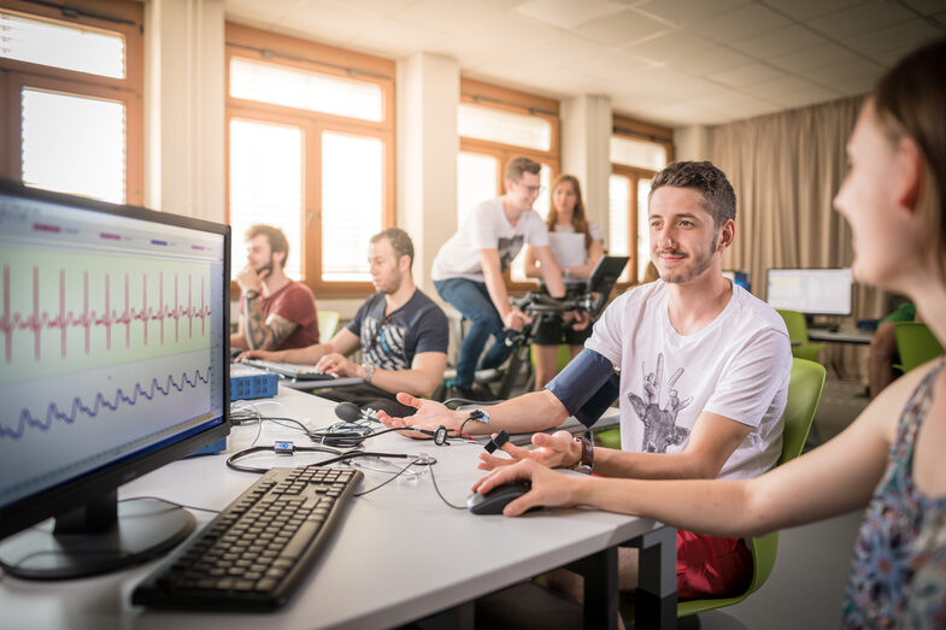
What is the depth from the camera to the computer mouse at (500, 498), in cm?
87.1
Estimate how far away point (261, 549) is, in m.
0.696
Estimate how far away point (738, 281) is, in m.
5.156
